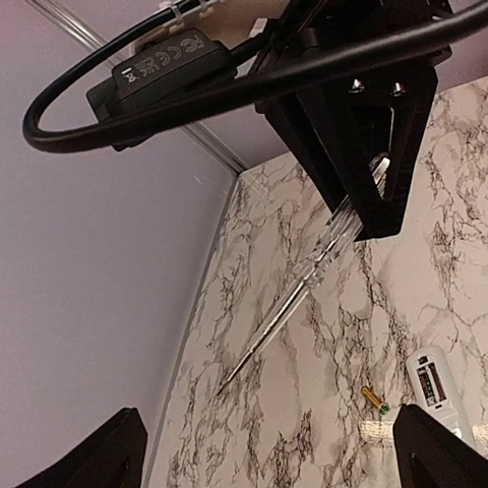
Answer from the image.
- Along the tool's pointing axis, how far past the tip is the white remote control @ <434, 386> (m)? Just the number.
= 0.166
- From the wrist camera, does the white remote control @ <434, 386> show up left or right of the gripper?
= right
